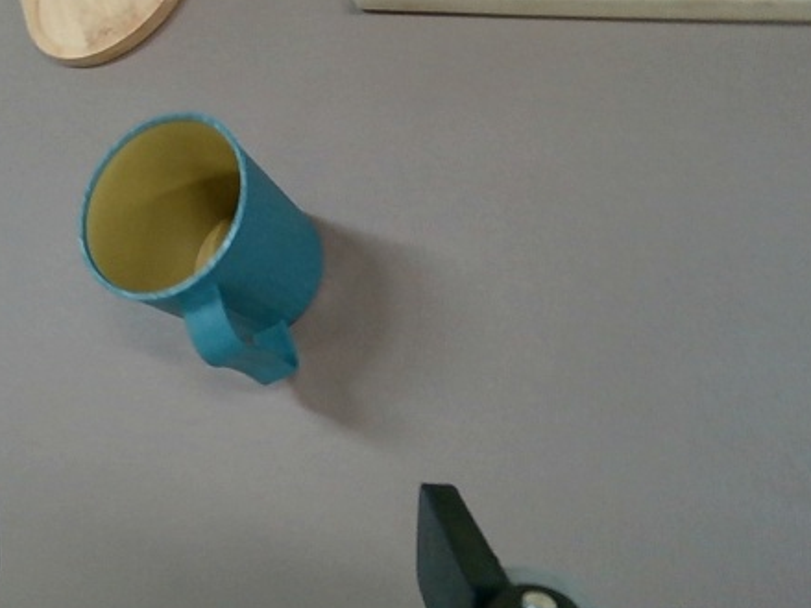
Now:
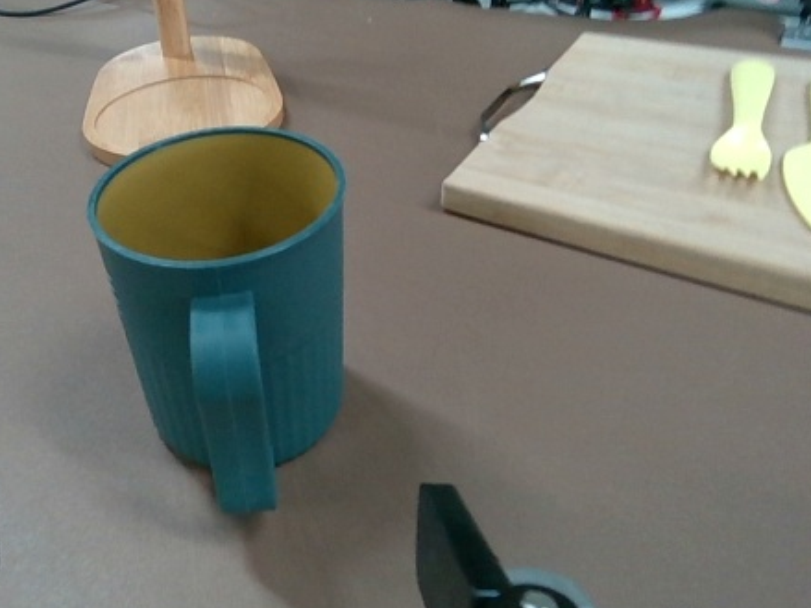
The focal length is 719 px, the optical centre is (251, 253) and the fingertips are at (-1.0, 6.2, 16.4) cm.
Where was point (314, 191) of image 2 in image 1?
[233, 154]
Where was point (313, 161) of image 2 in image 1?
[222, 139]
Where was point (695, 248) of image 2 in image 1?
out of view
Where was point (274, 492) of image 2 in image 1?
[293, 348]
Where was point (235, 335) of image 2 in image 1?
[217, 323]
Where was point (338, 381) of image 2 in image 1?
[312, 252]
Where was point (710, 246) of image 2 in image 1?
out of view
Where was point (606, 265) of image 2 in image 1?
[512, 25]
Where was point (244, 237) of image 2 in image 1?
[207, 189]
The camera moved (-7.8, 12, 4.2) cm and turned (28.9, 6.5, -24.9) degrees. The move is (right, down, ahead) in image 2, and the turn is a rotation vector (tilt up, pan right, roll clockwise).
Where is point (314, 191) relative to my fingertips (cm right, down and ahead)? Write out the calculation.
In image 1: (233, 154)
Lens distortion: small
Without the rotation = (233, 154) rotated by (-28.9, -6.5, 24.9) degrees = (112, 501)
Disparity in y = 501 - 191 = 310 px
Pixels from centre = 501 - 253 = 248 px
Depth = (focal length * move down - pixels from centre * move ahead) / disparity = (719 * 12 - 248 * 4.2) / 310 = (8628 - 1041.6) / 310 = 7586.4 / 310 = 24.5 cm
Right of the camera = (x - centre x) * depth / focal length = (314 - 251) * 24.5 / 719 = 2.1 cm
Down from the camera = (y - centre y) * depth / focal length = (191 - 253) * 24.5 / 719 = -2.1 cm
From the fingertips = (right, down, depth) - fingertips = (2.1, -2.1, 24.5) - (-1.0, 6.2, 16.4) = (3.1, -8.3, 8.1) cm
Between the fingers? no
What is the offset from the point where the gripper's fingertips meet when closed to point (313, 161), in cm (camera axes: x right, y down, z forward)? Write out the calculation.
In image 1: (222, 139)
Lens distortion: small
Without the rotation = (222, 139) rotated by (-28.9, -6.5, 24.9) degrees = (109, 481)
Disparity in y = 481 - 161 = 320 px
Pixels from centre = 481 - 253 = 228 px
Depth = (focal length * move down - pixels from centre * move ahead) / disparity = (719 * 12 - 228 * 4.2) / 320 = (8628 - 957.6) / 320 = 7670.4 / 320 = 24.0 cm
Right of the camera = (x - centre x) * depth / focal length = (313 - 251) * 24.0 / 719 = 2.1 cm
Down from the camera = (y - centre y) * depth / focal length = (161 - 253) * 24.0 / 719 = -3.1 cm
From the fingertips = (right, down, depth) - fingertips = (2.1, -3.1, 24.0) - (-1.0, 6.2, 16.4) = (3.1, -9.3, 7.6) cm
Between the fingers? no
